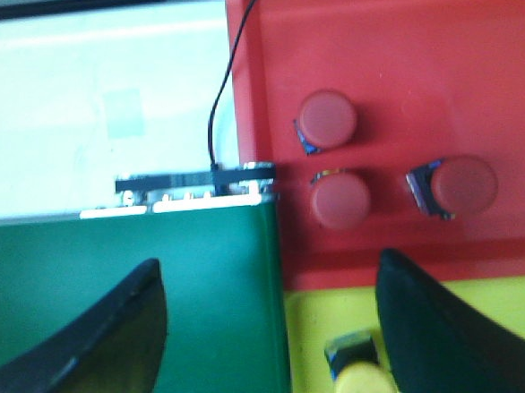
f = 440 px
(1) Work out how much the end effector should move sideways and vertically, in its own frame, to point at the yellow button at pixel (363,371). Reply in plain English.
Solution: Aligning the claw with the yellow button at pixel (363,371) in the end effector's frame takes 0.055 metres right and 0.137 metres down.
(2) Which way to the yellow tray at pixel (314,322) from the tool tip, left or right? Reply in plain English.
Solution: Measured against the claw, the yellow tray at pixel (314,322) lies right.
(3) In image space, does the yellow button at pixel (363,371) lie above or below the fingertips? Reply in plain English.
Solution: In the camera image, the yellow button at pixel (363,371) is below the fingertips.
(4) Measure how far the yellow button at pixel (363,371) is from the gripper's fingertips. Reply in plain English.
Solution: Right now, the yellow button at pixel (363,371) is 0.184 metres from the gripper tips.
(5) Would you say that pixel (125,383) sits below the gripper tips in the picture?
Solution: Yes.
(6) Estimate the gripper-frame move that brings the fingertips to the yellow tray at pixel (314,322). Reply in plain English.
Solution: In the tool frame, the offset from the fingertips to the yellow tray at pixel (314,322) is 0.033 metres right, 0.162 metres down and 0.182 metres forward.
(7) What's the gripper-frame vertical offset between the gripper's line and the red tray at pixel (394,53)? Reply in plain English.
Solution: Aligning the fingers with the red tray at pixel (394,53), as seen in the wrist camera, takes a vertical move of 0.033 metres up.
